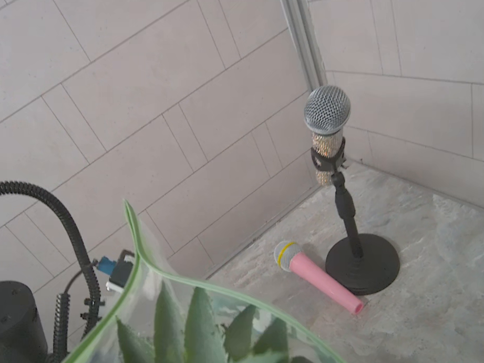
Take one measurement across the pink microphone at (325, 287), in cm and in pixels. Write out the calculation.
Actual span ~ 16.6 cm
Edges: (277, 245), (354, 313)
Span in pixels = sqrt((354 - 277)**2 + (313 - 245)**2) = 103 px
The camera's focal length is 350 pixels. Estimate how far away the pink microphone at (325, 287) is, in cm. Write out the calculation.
Depth = focal length * actual span / span in pixels = 350 * 16.6 / 103 = 56.4 cm
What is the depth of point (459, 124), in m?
0.53
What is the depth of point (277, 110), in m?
0.77
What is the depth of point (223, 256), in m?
0.84
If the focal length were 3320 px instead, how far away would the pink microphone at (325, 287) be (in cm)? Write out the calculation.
Depth = focal length * actual span / span in pixels = 3320 * 16.6 / 103 = 535.1 cm
